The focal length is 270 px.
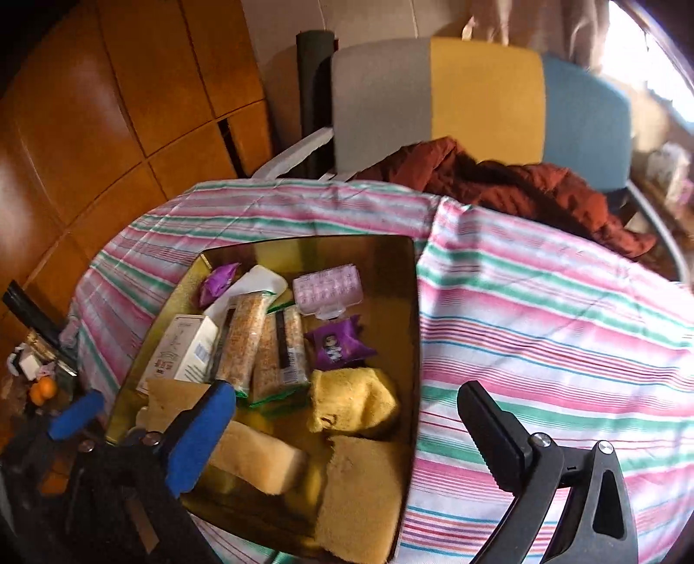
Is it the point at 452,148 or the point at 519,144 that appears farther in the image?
the point at 519,144

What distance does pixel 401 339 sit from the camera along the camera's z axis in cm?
24.7

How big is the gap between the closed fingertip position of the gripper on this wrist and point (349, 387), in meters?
0.030

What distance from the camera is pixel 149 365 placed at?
204 millimetres

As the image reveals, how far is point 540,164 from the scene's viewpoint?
397mm

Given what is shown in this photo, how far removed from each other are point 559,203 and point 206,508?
65.8cm

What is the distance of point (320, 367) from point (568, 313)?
279mm

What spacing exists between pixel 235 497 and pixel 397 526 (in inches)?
5.70

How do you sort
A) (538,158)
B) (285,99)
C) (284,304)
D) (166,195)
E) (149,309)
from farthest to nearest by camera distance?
(285,99), (166,195), (538,158), (149,309), (284,304)

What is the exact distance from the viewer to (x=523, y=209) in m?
0.397

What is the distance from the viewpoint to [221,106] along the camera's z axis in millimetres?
856

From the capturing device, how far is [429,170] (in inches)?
18.78

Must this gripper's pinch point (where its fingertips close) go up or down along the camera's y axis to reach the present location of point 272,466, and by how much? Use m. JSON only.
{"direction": "down", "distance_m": 0.054}

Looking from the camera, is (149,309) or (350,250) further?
(149,309)

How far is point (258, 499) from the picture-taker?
6.64 inches

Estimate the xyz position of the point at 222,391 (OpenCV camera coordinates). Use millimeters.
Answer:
(-52, 37, 99)

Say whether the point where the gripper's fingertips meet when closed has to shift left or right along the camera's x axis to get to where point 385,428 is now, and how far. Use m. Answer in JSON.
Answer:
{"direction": "right", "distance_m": 0.025}

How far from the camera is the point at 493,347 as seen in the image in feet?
0.726

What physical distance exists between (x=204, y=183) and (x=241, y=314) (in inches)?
24.38

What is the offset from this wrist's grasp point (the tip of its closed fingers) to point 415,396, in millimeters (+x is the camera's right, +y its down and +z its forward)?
(43, 22, 29)

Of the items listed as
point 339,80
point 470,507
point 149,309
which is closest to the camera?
point 470,507

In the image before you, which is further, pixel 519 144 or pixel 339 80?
pixel 339 80

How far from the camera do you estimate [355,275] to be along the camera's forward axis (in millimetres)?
257

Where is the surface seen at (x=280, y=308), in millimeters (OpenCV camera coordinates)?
(-69, 4, 278)

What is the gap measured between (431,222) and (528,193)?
24.9 centimetres

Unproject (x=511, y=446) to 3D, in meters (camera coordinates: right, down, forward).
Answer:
(0.052, 0.045, 0.063)

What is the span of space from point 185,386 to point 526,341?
0.301 meters
